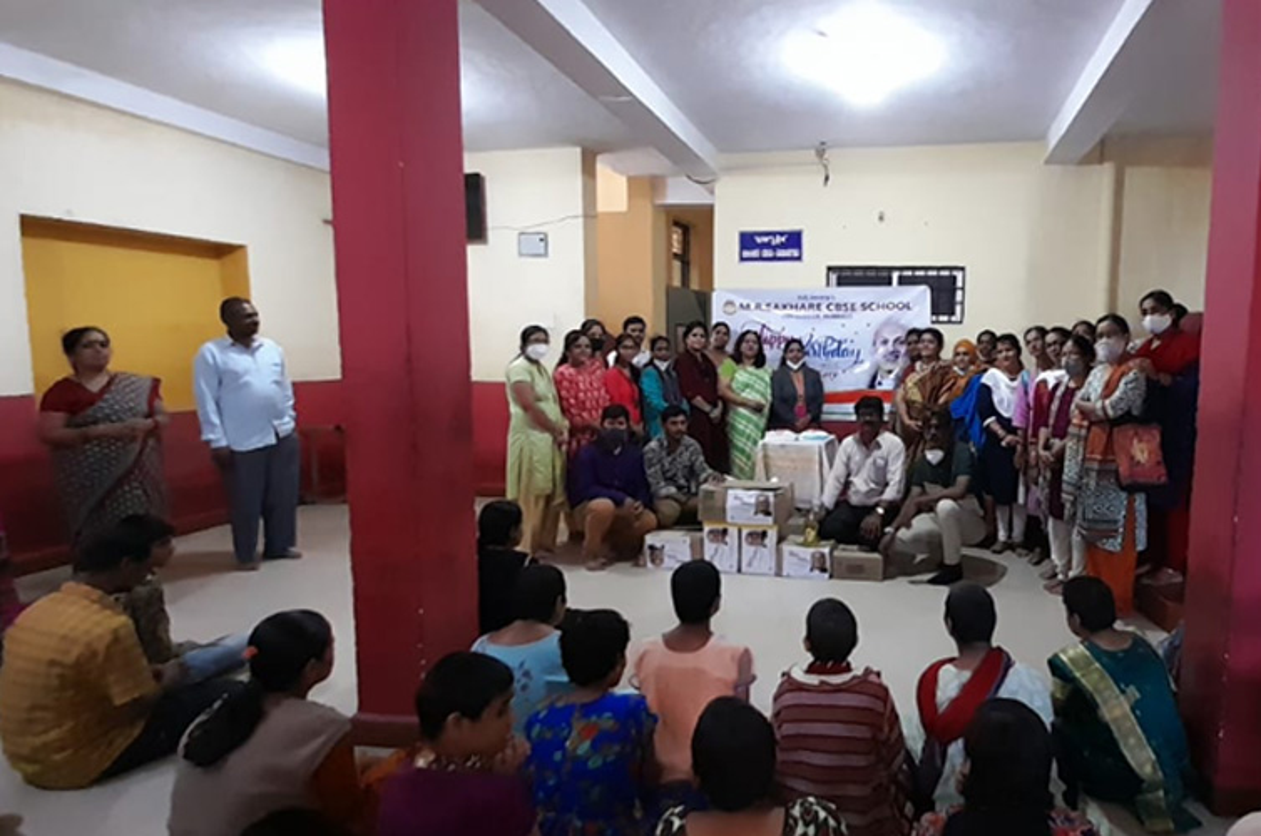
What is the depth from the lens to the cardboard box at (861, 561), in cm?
443.0
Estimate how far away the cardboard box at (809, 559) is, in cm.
447.7
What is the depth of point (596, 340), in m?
5.668
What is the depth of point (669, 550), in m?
4.680
